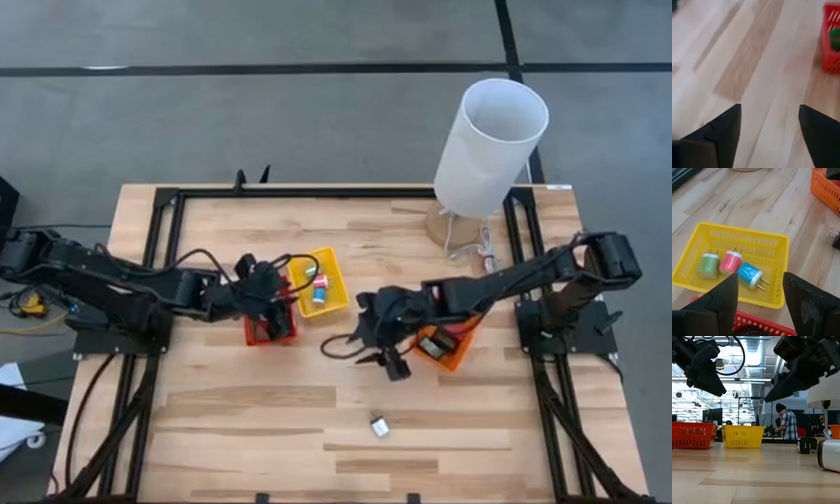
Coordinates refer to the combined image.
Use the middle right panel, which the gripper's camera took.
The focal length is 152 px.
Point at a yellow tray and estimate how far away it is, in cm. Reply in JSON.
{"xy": [687, 269], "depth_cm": 22.7}
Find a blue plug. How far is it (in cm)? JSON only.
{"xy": [751, 275], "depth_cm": 23.1}
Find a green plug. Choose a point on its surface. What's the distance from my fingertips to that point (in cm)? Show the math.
Where the fingertips would meet: at (762, 280), depth ≈ 11.0 cm
Green plug: at (709, 266), depth ≈ 23.8 cm
Ahead = object depth - fingertip depth = 23.8 - 11.0 = 12.8 cm
Right of the fingertips ≈ -7.2 cm
Down from the fingertips ≈ 0.2 cm
Distance = √(ahead² + right² + down²) = √(12.8² + (-7.2)² + 0.2²) = 14.7 cm
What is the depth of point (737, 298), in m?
0.094
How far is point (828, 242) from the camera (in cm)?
29.8
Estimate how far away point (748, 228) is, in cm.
31.9
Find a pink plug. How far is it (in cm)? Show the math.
Location: (730, 262)
Edges: (725, 275), (736, 252)
Apparent size = √((736 - 725)² + (275 - 252)²) = 25 px
Real size ≈ 4.1 cm
Depth = focal length × real size / apparent size = 152 × 4.1 / 25 = 24.9 cm
